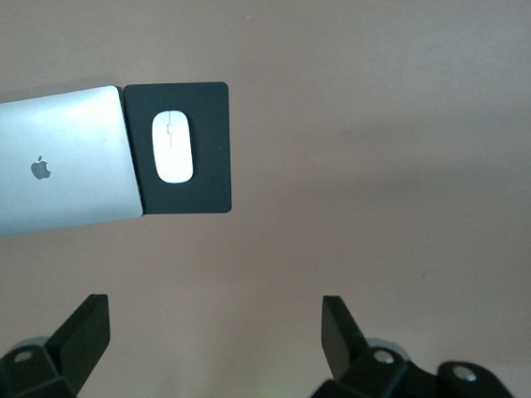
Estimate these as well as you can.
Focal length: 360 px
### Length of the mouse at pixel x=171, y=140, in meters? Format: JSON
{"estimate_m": 0.116}

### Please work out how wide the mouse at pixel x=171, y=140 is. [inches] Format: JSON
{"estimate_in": 2.4}

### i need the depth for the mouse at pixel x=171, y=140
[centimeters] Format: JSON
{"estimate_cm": 56.9}

